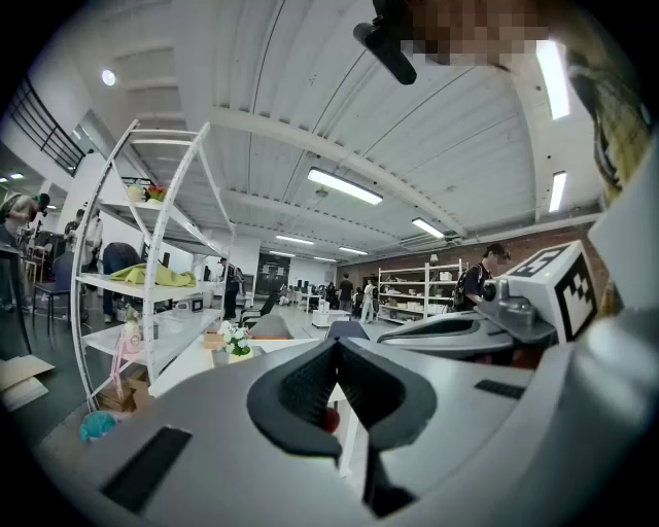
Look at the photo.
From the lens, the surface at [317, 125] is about 1.41 m away.
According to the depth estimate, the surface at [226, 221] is 1.75 m from the camera.
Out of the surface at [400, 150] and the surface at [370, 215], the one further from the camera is the surface at [370, 215].
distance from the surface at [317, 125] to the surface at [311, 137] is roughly 0.16 m
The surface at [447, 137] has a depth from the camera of 1.25 m.
